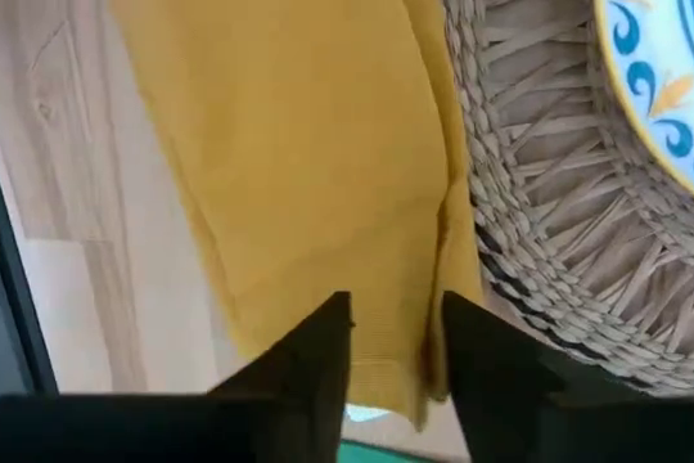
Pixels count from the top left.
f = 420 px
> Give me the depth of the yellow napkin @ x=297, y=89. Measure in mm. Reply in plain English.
It's roughly 149 mm from the lens.
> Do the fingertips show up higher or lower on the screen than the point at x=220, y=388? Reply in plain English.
In the image, the fingertips appear higher than the point at x=220, y=388.
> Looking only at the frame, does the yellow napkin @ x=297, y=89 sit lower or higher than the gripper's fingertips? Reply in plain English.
The yellow napkin @ x=297, y=89 is higher in the frame.
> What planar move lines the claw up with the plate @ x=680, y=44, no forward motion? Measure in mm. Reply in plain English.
Go 94 mm right and 66 mm up.
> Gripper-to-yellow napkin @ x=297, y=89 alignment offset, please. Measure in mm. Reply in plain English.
Approximately 31 mm left and 52 mm up.
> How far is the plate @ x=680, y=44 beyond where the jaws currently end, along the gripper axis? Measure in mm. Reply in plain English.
Approximately 50 mm.
